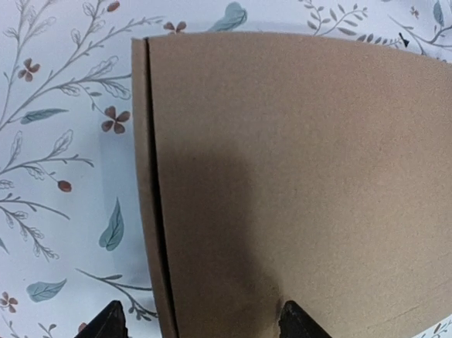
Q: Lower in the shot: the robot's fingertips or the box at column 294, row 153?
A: the robot's fingertips
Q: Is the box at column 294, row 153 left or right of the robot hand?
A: right
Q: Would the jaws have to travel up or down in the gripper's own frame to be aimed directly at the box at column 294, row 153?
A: up
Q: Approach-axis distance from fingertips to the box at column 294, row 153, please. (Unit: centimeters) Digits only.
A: 3.1
